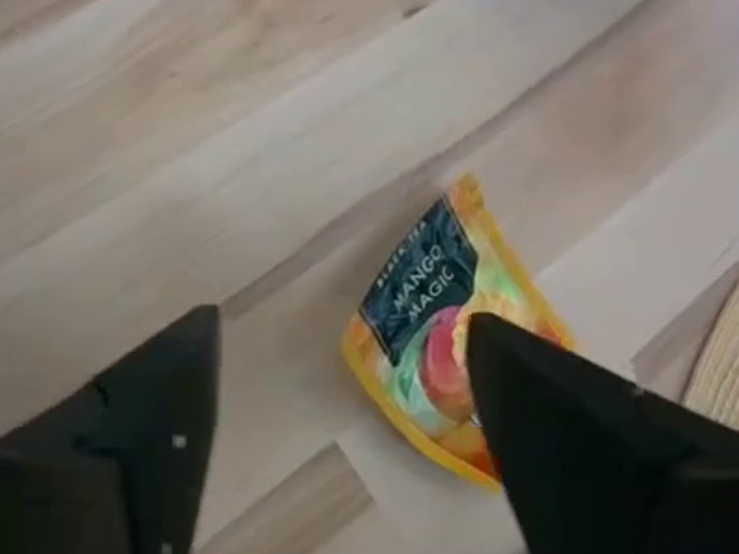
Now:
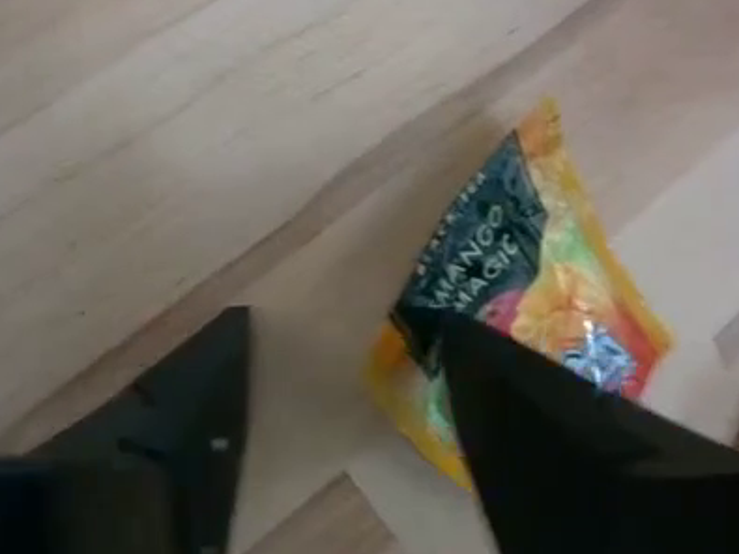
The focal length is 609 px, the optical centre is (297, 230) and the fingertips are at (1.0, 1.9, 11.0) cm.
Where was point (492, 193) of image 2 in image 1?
[433, 236]
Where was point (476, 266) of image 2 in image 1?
[422, 286]
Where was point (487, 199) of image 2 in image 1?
[428, 240]
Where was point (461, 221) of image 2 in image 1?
[409, 254]
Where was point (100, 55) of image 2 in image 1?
[173, 150]
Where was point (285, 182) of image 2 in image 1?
[287, 231]
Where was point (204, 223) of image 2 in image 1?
[235, 256]
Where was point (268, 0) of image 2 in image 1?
[279, 115]
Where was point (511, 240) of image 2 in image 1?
[448, 269]
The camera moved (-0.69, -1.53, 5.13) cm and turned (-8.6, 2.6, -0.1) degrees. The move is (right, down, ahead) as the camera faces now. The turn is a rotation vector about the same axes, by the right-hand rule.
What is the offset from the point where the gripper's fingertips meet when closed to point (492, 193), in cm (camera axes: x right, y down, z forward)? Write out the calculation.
Match in image 1: (433, 236)
Lens distortion: small
With the camera's turn undone = (433, 236) rotated by (8.6, -2.6, 0.1) degrees = (405, 145)
Disparity in x = 405 - 492 = -87 px
Pixels from centre = 405 - 297 = 108 px
Depth = (focal length × move right - pixels from centre × move ahead) / disparity = (609 × (-0.69) - 108 × 5.13) / (-87) = (-420.21 - 554.04) / (-87) = -974.25 / (-87) = 11.2 cm
Right of the camera = (x - centre x) × depth / focal length = (492 - 297) × 11.2 / 609 = 3.6 cm
Down from the camera = (y - centre y) × depth / focal length = (193 - 230) × 11.2 / 609 = -0.7 cm
From the fingertips = (right, down, depth) - fingertips = (3.6, -0.7, 11.2) - (1.0, 1.9, 11.0) = (2.6, -2.6, 0.2) cm
Between the fingers? no
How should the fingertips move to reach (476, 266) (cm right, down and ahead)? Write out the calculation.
Match in image 1: (422, 286)
Lens distortion: small
With the camera's turn undone = (422, 286) rotated by (8.6, -2.6, 0.1) degrees = (393, 194)
Disparity in x = 393 - 476 = -83 px
Pixels from centre = 393 - 297 = 96 px
Depth = (focal length × move right - pixels from centre × move ahead) / disparity = (609 × (-0.69) - 96 × 5.13) / (-83) = (-420.21 - 492.48) / (-83) = -912.69 / (-83) = 11.0 cm
Right of the camera = (x - centre x) × depth / focal length = (476 - 297) × 11.0 / 609 = 3.2 cm
Down from the camera = (y - centre y) × depth / focal length = (266 - 230) × 11.0 / 609 = 0.7 cm
From the fingertips = (right, down, depth) - fingertips = (3.2, 0.7, 11.0) - (1.0, 1.9, 11.0) = (2.2, -1.2, 0.0) cm
Between the fingers? maybe
